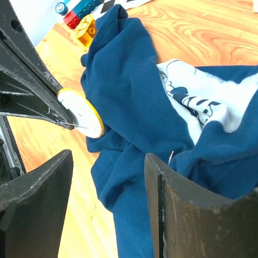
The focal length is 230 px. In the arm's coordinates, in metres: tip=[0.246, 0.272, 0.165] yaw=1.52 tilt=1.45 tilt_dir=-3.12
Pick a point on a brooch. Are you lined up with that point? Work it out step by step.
Brooch: pixel (81, 113)
Going straight down, the gripper lands at: (183, 202)
Offset right in the picture: about -0.014 m
Offset up in the picture: about 0.030 m
Picture right, in the arm's axes = (cos(yaw), sin(yaw)) = (cos(1.52), sin(1.52)) = (0.051, 0.999)
Picture up, in the arm's axes = (-sin(yaw), cos(yaw)) = (-0.999, 0.051)
Move = offset right * picture right + offset up * picture up = -0.014 * (0.051, 0.999) + 0.030 * (-0.999, 0.051) = (-0.031, -0.012) m
Target = tip + move = (0.246, 0.272) + (-0.031, -0.012) = (0.215, 0.260) m
Distance to move = sqrt((-0.031)^2 + (-0.012)^2) = 0.033 m
Lined up (within 0.02 m)? 0.033 >= 0.02, so no
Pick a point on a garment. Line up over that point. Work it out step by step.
Garment: pixel (125, 70)
Going straight down, the gripper lands at: (183, 202)
Offset right in the picture: about -0.054 m
Offset up in the picture: about 0.211 m
Picture right, in the arm's axes = (cos(yaw), sin(yaw)) = (cos(1.52), sin(1.52)) = (0.051, 0.999)
Picture up, in the arm's axes = (-sin(yaw), cos(yaw)) = (-0.999, 0.051)
Move = offset right * picture right + offset up * picture up = -0.054 * (0.051, 0.999) + 0.211 * (-0.999, 0.051) = (-0.214, -0.043) m
Target = tip + move = (0.246, 0.272) + (-0.214, -0.043) = (0.032, 0.229) m
Distance to move = sqrt((-0.214)^2 + (-0.043)^2) = 0.218 m
Lined up already (within 0.02 m)? 0.218 >= 0.02, so no
